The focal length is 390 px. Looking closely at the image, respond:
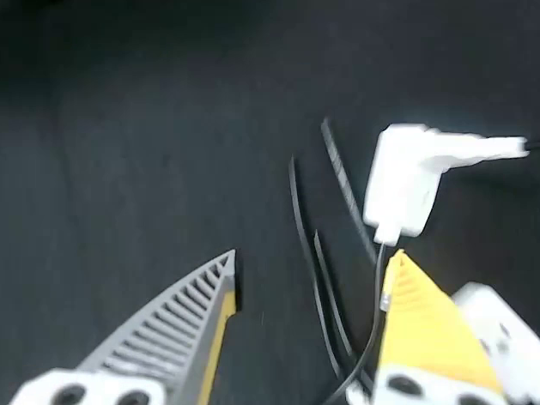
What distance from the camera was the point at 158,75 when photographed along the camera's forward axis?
216 mm

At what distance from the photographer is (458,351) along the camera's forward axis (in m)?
0.082

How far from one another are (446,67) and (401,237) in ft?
0.295

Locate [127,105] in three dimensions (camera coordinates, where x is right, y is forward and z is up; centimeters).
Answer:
(-8.0, 21.7, 5.4)

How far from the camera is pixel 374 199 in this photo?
20.1 cm

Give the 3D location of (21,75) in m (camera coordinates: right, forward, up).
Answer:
(-0.146, 0.225, 0.075)

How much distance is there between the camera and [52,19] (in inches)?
8.87

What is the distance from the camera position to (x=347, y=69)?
205 mm

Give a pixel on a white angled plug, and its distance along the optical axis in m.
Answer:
[407, 190], 0.195 m

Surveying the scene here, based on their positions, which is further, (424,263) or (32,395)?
(424,263)

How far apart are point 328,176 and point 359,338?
8.3 centimetres

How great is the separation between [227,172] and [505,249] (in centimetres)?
14.4

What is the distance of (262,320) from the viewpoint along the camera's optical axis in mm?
203

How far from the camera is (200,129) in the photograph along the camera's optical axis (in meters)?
0.210

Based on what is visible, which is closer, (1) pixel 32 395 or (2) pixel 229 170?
(1) pixel 32 395

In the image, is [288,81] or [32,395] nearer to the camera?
[32,395]

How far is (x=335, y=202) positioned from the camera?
202 mm

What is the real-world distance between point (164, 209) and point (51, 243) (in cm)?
6.6
